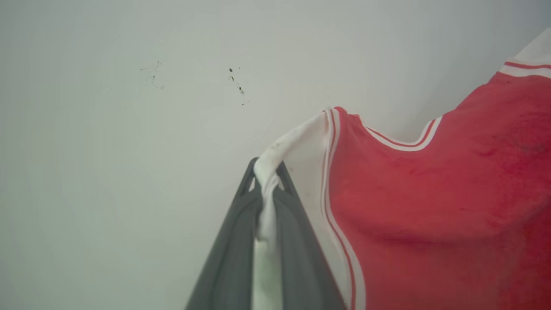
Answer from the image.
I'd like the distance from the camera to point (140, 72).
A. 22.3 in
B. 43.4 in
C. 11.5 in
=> C
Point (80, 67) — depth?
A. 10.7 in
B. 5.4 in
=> A
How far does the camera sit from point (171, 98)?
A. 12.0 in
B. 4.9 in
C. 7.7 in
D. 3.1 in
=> A
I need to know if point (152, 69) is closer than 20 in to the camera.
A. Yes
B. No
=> A
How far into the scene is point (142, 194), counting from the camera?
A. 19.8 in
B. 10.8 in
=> B
